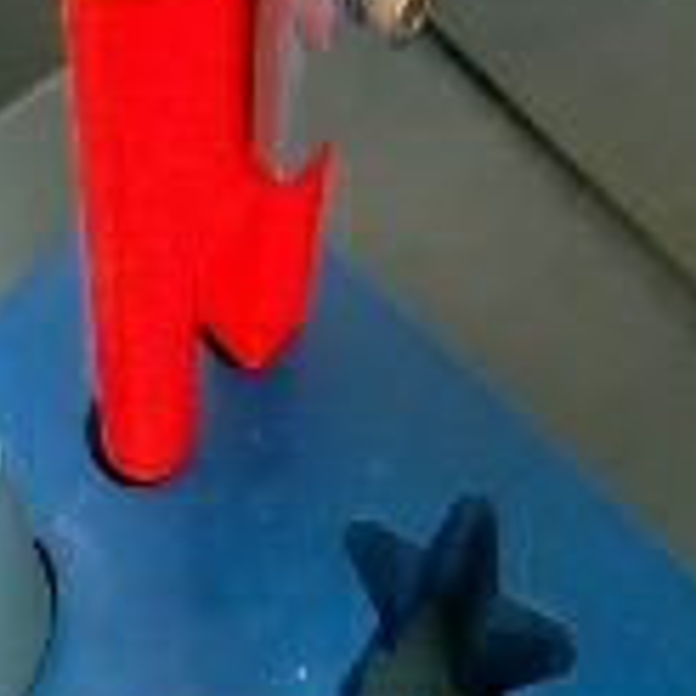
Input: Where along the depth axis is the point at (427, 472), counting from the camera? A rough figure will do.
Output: approx. 20cm
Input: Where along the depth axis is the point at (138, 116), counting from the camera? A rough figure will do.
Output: approx. 12cm
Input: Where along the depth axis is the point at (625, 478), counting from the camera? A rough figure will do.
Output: approx. 26cm
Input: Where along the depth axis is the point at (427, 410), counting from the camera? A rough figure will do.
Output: approx. 20cm
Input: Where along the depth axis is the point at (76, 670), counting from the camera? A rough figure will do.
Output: approx. 17cm
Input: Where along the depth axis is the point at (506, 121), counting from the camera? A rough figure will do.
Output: approx. 31cm
